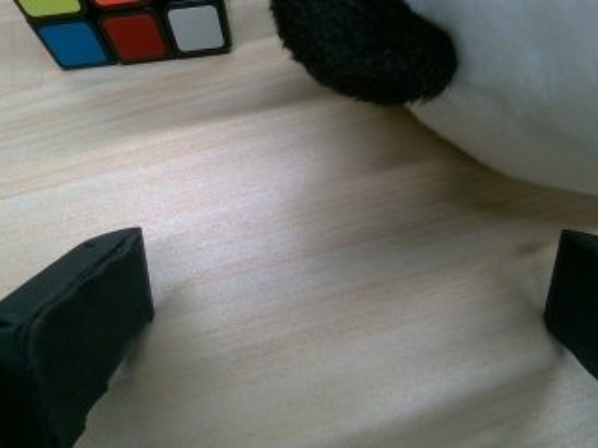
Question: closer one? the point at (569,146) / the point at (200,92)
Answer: The point at (569,146).

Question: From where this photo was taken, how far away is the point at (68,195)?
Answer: 113 millimeters.

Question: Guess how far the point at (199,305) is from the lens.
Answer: 99 millimeters.

